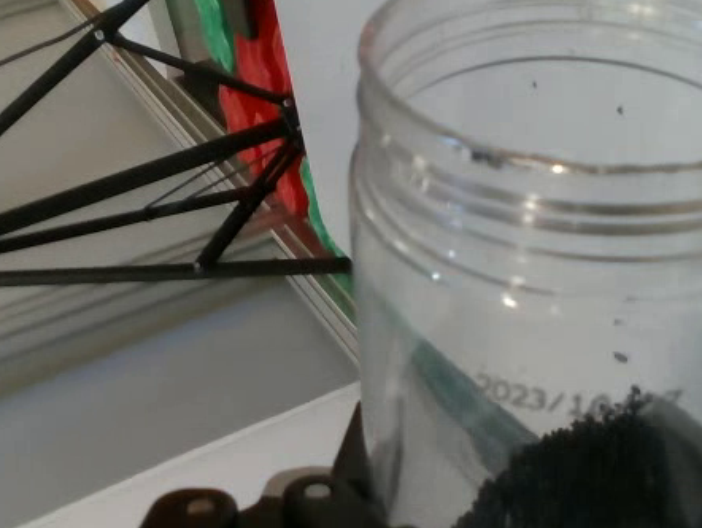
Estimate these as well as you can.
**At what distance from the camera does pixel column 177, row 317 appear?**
About 121.5 centimetres

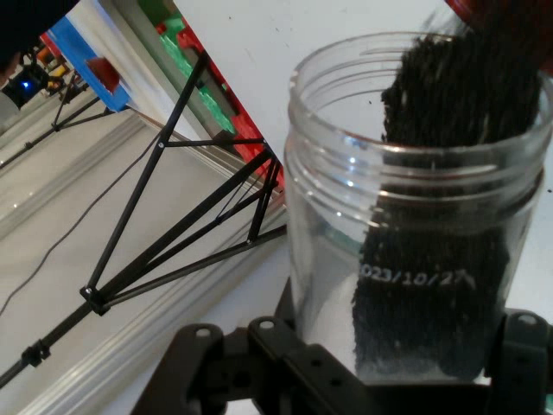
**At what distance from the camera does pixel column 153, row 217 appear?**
About 192.3 centimetres

